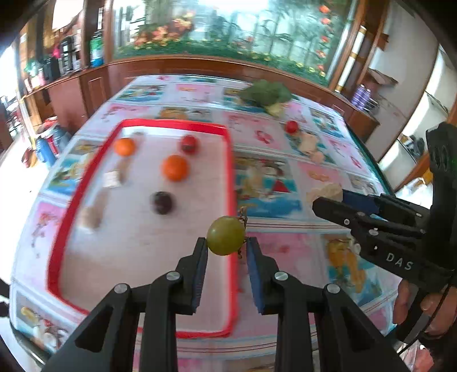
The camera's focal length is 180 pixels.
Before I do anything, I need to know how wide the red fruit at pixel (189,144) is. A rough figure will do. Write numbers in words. Three centimetres.
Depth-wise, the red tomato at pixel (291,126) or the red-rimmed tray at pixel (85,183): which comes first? The red-rimmed tray.
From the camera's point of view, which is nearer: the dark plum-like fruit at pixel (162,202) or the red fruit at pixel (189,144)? The dark plum-like fruit.
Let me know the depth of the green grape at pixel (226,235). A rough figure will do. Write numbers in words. Eleven centimetres.
